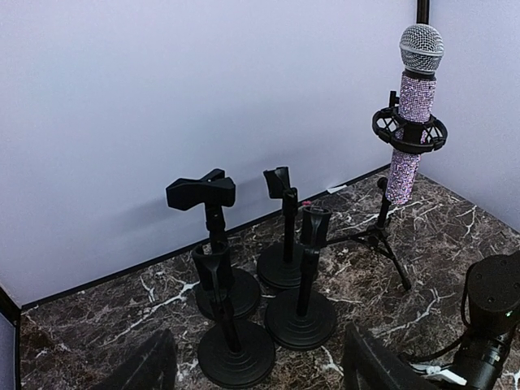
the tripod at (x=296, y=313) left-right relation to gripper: Right
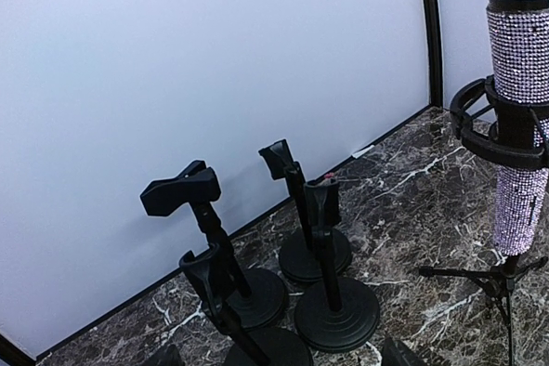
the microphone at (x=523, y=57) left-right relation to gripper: Right
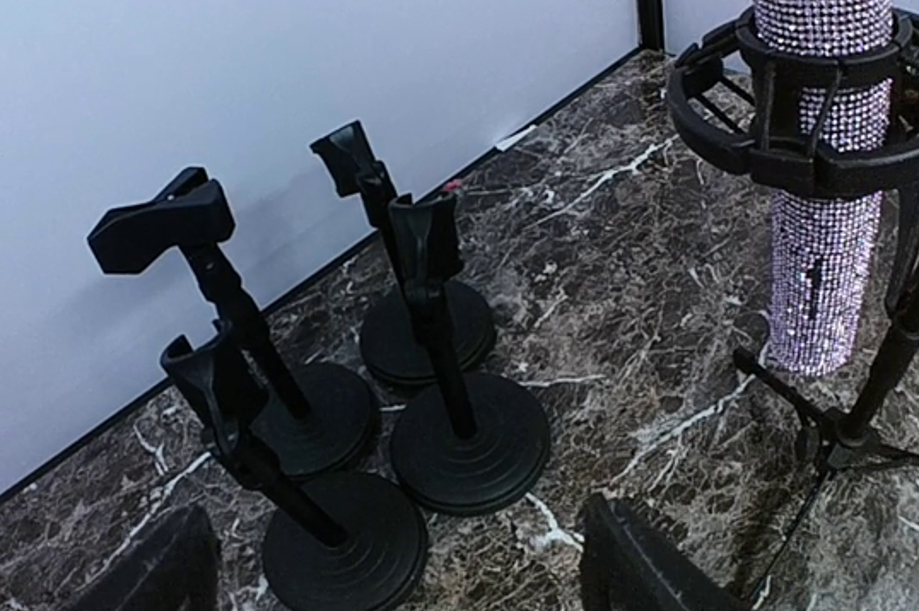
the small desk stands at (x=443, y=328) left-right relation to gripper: Right
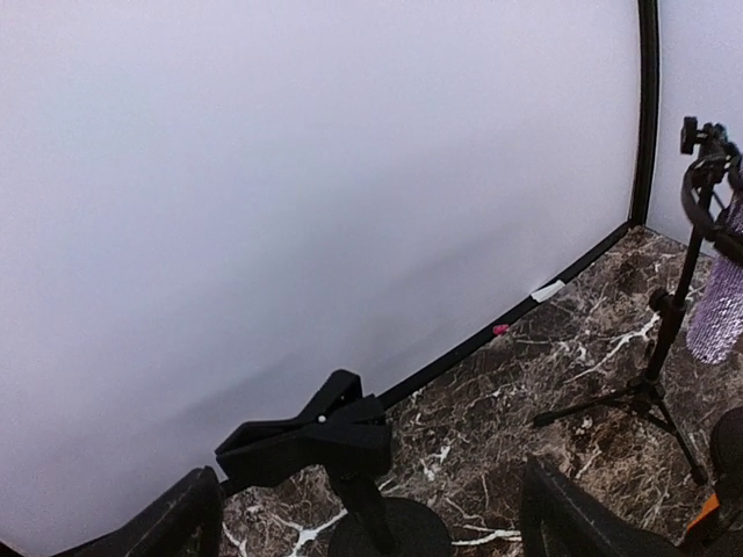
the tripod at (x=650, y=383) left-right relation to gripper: Right
